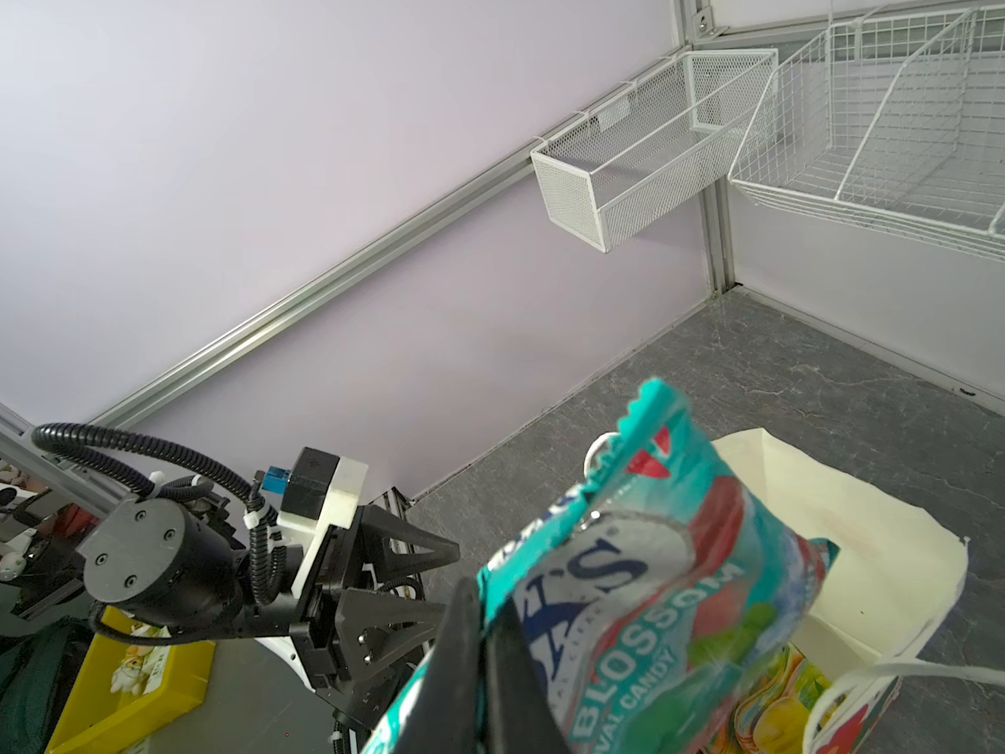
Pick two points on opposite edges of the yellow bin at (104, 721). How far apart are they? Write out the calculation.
Real size ≈ 21.3 cm
Edge pixels: (69, 696), (201, 702)
Size in the image = sqrt((201 - 69)^2 + (702 - 696)^2) = 132 px
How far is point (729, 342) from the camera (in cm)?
72.6
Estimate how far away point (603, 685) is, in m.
0.10
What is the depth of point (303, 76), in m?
0.50
